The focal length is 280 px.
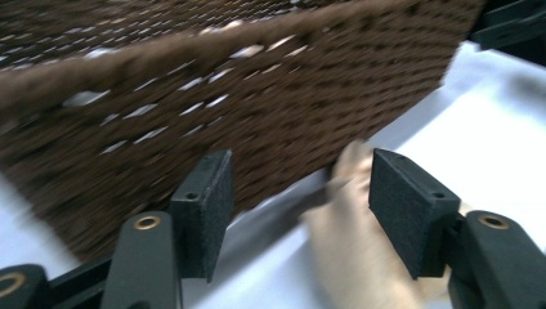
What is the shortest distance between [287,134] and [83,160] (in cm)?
10.2

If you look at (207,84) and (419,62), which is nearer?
(207,84)

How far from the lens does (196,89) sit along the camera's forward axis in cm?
10.8

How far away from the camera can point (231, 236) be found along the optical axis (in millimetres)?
178

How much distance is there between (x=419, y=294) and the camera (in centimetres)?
15.7

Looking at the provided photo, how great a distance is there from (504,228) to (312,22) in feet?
0.340

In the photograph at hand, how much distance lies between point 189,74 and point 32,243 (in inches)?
5.56

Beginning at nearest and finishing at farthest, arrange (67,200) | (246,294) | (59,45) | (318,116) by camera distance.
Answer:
(67,200) < (246,294) < (318,116) < (59,45)

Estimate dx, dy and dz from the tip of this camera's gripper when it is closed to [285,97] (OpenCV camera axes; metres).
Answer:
(-0.004, -0.037, 0.029)

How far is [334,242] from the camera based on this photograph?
16.9 centimetres

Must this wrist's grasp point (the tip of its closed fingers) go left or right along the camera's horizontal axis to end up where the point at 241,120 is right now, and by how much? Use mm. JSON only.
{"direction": "left", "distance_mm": 25}

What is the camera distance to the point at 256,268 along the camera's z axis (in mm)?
165

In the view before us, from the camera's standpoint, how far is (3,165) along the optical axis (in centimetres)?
8.0

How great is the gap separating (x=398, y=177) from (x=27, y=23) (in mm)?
329

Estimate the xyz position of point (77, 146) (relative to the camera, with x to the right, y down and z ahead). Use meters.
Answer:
(-0.063, -0.003, 0.090)

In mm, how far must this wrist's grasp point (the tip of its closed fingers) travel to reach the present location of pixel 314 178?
107

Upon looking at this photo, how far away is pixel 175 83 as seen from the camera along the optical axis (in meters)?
0.101

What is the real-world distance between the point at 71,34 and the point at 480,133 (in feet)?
1.364

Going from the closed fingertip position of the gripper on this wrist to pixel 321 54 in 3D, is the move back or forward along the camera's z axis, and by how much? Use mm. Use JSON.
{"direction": "forward", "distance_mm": 27}

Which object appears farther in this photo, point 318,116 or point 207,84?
point 318,116

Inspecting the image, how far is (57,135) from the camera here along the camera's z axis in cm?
8.4

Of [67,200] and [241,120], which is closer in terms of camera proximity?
[67,200]

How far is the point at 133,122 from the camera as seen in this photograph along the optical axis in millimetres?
99

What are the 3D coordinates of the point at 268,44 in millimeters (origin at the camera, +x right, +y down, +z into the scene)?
(-2, -47, 118)

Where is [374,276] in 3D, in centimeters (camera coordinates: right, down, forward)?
(5.7, 6.9, 15.7)

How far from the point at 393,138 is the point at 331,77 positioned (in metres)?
0.128

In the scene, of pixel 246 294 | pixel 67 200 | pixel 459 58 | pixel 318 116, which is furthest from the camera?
pixel 459 58
